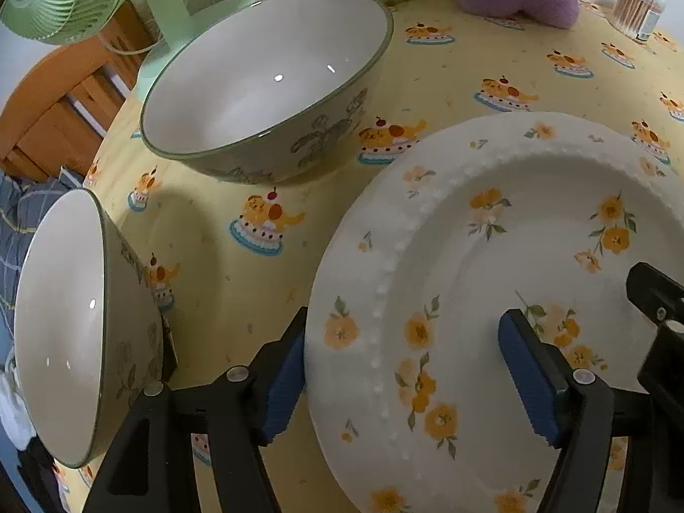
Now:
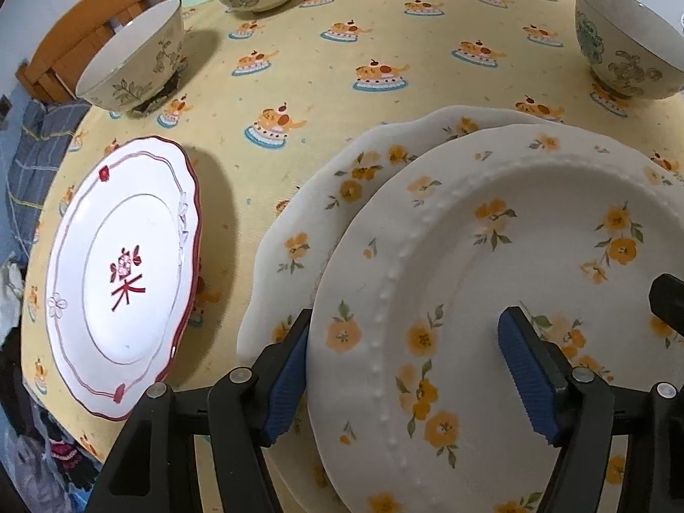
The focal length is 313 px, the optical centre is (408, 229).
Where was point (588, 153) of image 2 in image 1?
moved
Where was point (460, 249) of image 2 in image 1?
moved
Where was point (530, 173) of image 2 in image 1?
moved
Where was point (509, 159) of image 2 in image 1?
moved
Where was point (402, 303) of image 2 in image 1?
moved
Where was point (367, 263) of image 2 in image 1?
moved
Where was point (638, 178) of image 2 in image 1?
moved
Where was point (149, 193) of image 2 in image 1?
out of view
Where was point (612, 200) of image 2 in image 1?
moved
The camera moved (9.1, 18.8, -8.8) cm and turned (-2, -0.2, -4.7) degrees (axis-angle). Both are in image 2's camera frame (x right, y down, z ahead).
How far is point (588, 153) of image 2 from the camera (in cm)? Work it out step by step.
In image 1: it moved, so can't triangulate
Depth: about 13.1 cm
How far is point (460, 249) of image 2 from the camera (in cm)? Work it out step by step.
In image 1: it moved, so can't triangulate
Depth: about 13.1 cm
